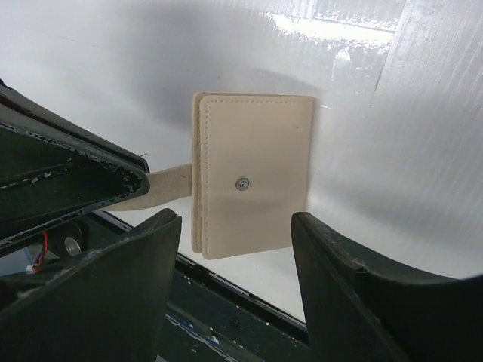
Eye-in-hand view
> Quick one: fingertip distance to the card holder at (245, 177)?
33 millimetres
